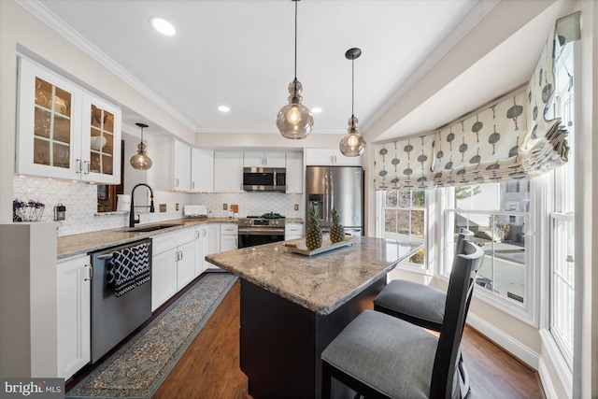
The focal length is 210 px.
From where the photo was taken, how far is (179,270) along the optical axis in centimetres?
292

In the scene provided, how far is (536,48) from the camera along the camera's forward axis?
4.43 feet

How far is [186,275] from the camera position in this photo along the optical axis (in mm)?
3084

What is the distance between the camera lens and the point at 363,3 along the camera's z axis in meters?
1.36

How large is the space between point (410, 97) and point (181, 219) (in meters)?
3.97

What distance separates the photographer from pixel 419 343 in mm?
858

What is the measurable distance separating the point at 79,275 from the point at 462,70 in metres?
3.13

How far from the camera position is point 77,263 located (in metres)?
1.50

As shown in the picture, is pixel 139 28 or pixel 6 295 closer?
pixel 6 295

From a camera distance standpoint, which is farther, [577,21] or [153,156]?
[153,156]

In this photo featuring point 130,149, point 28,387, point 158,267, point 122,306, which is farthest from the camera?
point 130,149

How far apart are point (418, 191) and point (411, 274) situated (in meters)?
1.20

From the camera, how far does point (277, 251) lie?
145 cm

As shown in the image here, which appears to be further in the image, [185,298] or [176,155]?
[176,155]

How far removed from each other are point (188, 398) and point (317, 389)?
1006mm

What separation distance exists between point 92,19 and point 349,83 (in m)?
2.15

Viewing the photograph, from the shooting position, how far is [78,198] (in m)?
2.13

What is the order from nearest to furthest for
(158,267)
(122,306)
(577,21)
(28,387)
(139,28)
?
(577,21), (28,387), (139,28), (122,306), (158,267)

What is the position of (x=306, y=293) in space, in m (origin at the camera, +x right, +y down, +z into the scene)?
(0.03, 0.34, 0.78)

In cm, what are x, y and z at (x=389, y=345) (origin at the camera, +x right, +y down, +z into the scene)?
(35, 57, 84)

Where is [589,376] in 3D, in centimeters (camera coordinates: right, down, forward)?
(131, 80, 97)

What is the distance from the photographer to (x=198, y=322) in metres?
2.25

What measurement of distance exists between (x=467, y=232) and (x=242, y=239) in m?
3.17
